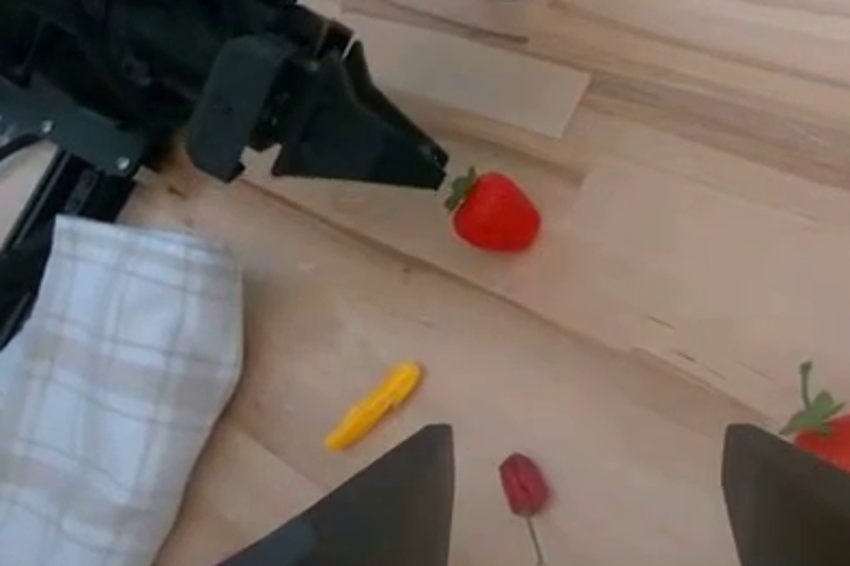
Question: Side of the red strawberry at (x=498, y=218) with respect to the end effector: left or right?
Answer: left

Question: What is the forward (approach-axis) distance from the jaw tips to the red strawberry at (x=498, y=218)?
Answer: 25.6 cm

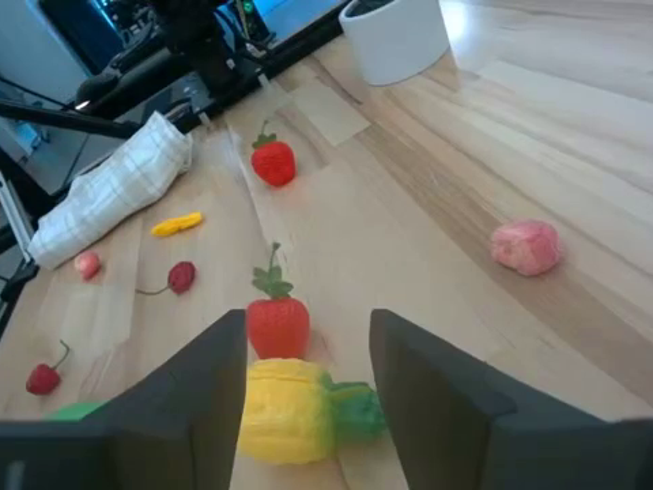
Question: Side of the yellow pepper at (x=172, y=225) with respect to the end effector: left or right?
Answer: left

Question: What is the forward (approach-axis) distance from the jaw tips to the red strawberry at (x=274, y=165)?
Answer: 32.0 cm

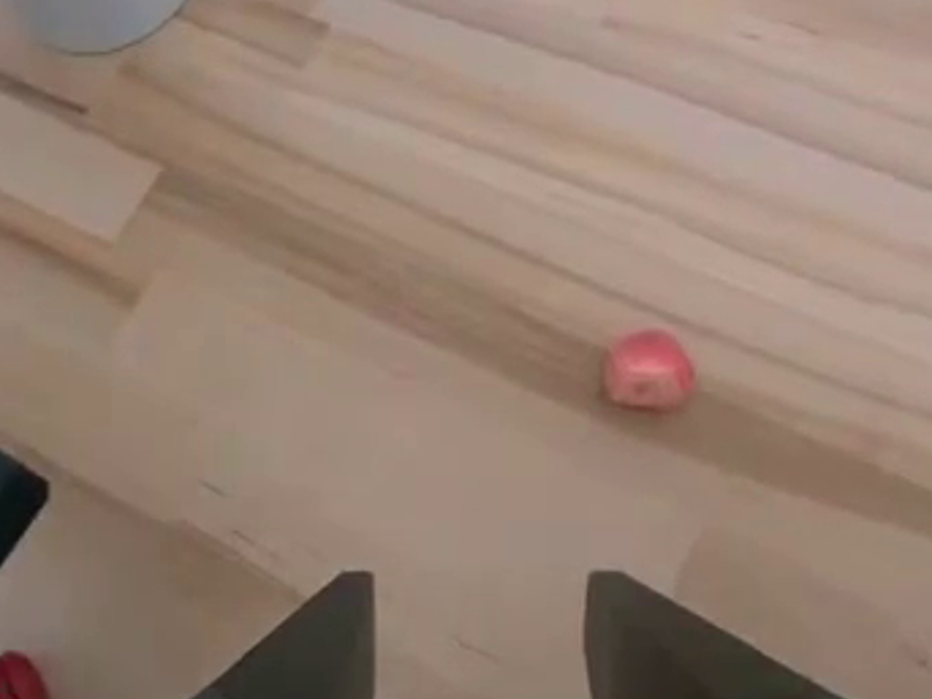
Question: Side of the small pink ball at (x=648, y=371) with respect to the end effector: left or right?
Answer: right

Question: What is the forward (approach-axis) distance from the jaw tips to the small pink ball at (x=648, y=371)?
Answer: 21.4 cm

